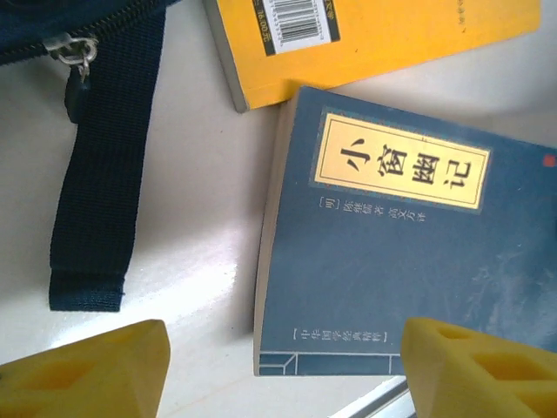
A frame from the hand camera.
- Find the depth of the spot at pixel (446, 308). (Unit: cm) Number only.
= 17.6
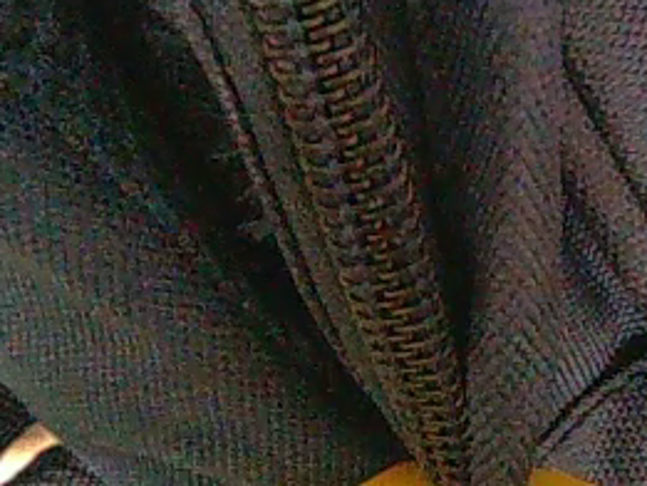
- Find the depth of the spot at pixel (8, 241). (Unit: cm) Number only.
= 8.5
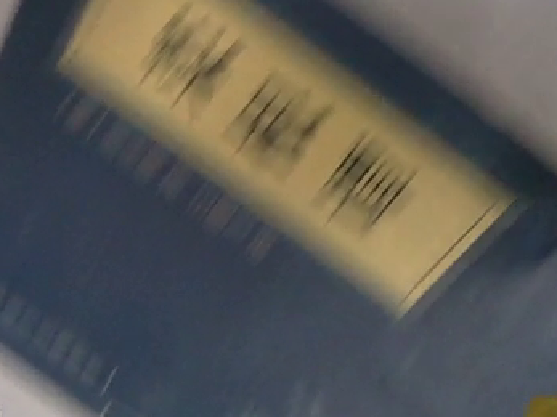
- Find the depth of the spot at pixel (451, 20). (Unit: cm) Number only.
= 12.5
